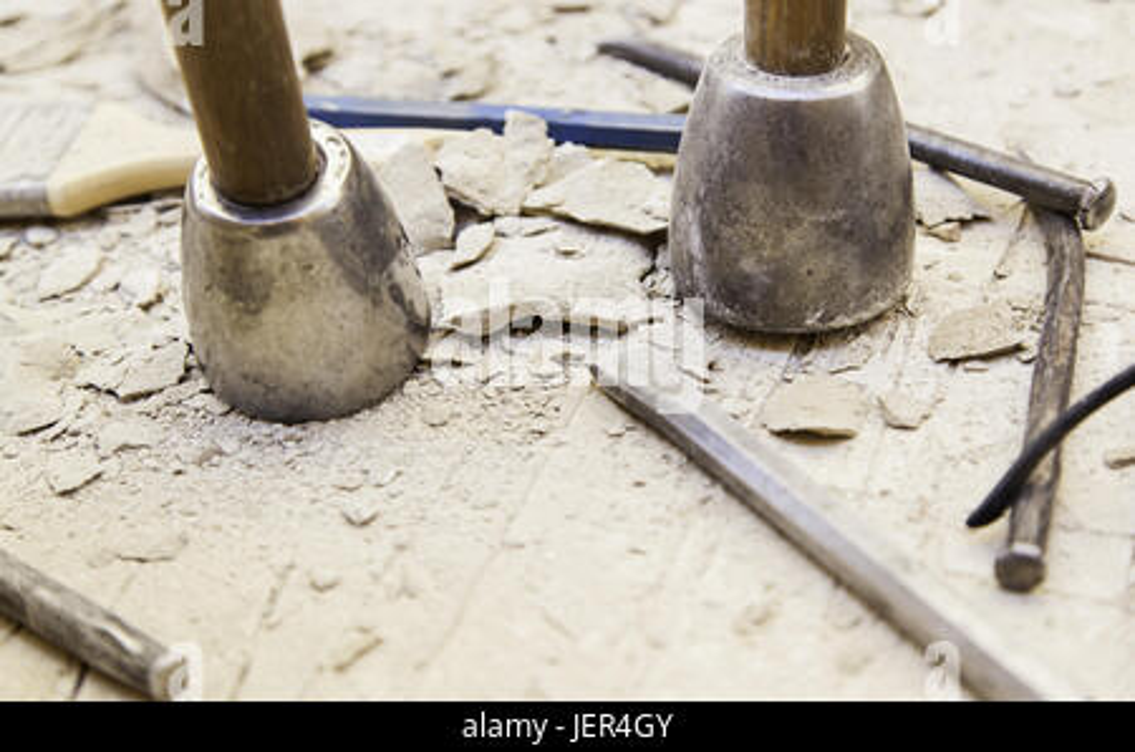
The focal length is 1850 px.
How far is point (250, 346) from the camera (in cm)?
58.0
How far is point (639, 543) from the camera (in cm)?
55.2
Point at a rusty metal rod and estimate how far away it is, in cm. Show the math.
Pixel: (929, 147)
Opposite edges: (601, 46), (1111, 208)
Span in the image = sqrt((1111 - 601)**2 + (208 - 46)**2) = 535 px
Actual span ~ 18.5 cm
Depth = focal length * actual span / span in the image = 1850 * 18.5 / 535 = 64.0 cm
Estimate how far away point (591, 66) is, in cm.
77.3
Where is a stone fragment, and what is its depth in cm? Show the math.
Pixel: (609, 198)
Opposite edges: (530, 195), (669, 200)
Span in the image = sqrt((669 - 530)**2 + (200 - 195)**2) = 139 px
Actual span ~ 5.0 cm
Depth = focal length * actual span / span in the image = 1850 * 5.0 / 139 = 66.5 cm
